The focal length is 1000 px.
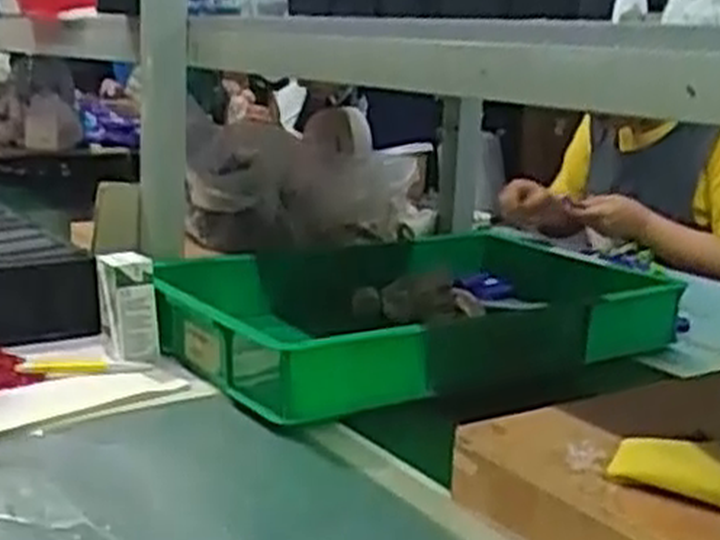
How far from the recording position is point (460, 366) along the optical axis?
3.337 ft

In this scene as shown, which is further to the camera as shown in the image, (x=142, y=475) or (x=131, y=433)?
(x=131, y=433)

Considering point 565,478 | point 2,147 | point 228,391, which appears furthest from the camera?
point 2,147

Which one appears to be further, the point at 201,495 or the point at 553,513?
the point at 201,495

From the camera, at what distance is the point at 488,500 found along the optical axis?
751mm

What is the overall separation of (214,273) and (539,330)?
15.45 inches

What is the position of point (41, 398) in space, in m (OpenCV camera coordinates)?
(-0.305, 0.123, 0.965)

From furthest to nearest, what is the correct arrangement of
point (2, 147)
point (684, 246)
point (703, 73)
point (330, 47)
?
point (2, 147) → point (684, 246) → point (330, 47) → point (703, 73)

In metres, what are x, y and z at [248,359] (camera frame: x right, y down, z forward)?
(-0.122, 0.098, 1.106)

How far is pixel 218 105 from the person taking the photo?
238.2cm

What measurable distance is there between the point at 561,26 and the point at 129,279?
1.796 feet

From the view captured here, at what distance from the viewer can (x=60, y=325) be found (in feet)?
3.79

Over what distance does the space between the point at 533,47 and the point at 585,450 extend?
289 millimetres

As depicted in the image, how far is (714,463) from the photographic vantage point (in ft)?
2.19

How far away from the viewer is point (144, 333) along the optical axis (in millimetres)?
1063

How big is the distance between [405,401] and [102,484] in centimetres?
29.9

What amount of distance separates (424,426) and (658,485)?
0.34 metres

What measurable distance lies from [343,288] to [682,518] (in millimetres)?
708

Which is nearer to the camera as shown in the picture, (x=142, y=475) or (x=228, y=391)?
(x=142, y=475)

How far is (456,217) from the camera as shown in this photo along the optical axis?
4.687 ft

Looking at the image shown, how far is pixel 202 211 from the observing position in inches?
51.83

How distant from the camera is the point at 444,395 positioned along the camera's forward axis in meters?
0.99

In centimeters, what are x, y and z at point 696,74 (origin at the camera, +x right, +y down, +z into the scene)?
(18.7, -10.9, 55.2)
